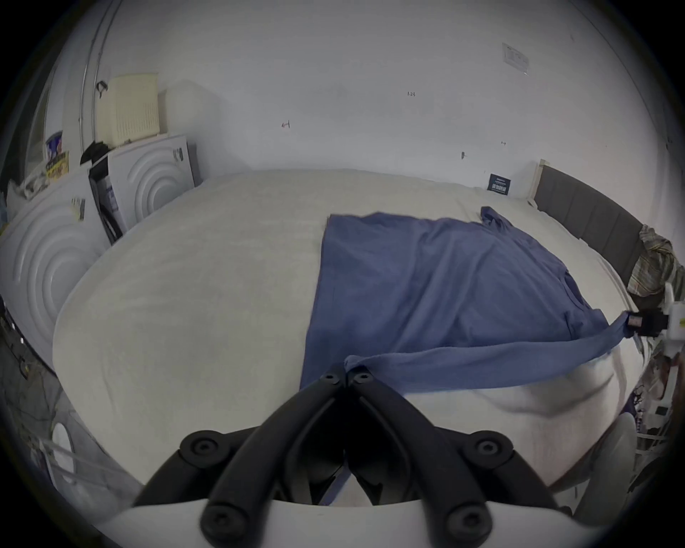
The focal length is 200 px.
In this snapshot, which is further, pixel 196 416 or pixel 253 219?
pixel 253 219

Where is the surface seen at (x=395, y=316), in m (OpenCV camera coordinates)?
(0.065, 0.051, 0.241)

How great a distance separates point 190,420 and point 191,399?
0.024 m

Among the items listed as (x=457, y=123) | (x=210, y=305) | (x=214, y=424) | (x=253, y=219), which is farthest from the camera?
(x=457, y=123)

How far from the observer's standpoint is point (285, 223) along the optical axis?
418 mm

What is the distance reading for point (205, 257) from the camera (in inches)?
12.79

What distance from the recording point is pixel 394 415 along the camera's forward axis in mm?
61

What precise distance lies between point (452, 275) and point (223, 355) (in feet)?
1.115

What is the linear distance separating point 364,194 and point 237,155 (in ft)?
2.950

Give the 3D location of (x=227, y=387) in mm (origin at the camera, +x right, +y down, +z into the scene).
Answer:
(-118, 115, 166)

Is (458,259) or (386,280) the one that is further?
(458,259)

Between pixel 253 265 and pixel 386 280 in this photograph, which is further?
pixel 253 265

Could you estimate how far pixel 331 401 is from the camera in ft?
0.246

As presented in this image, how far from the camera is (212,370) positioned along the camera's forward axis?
0.176 m

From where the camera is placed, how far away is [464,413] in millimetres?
145

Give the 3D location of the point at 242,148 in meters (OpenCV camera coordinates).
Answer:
(-0.579, -0.727, 0.935)

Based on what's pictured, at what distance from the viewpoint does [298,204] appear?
0.500m

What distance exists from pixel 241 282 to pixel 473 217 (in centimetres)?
62.7

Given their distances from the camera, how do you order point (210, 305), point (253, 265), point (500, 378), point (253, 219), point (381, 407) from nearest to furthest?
point (381, 407), point (500, 378), point (210, 305), point (253, 265), point (253, 219)

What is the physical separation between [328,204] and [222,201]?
0.352 meters

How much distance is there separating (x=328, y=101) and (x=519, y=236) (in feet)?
3.350

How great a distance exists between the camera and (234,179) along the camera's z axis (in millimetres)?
786

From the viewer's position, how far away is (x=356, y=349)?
0.676 ft
